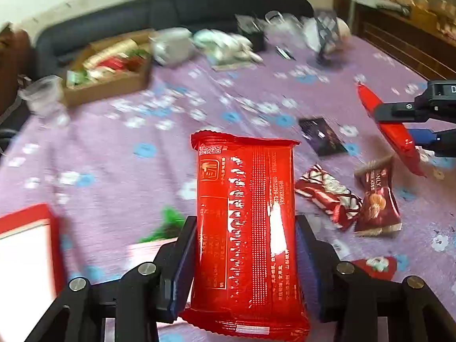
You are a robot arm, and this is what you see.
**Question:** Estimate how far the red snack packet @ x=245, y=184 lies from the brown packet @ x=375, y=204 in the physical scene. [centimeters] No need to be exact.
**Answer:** around 15cm

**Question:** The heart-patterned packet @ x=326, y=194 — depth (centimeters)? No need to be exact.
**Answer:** around 22cm

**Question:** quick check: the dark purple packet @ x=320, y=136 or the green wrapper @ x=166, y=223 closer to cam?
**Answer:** the green wrapper

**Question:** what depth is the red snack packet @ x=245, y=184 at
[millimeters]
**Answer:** around 117mm

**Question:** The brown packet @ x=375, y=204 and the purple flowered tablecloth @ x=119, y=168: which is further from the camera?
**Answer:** the purple flowered tablecloth

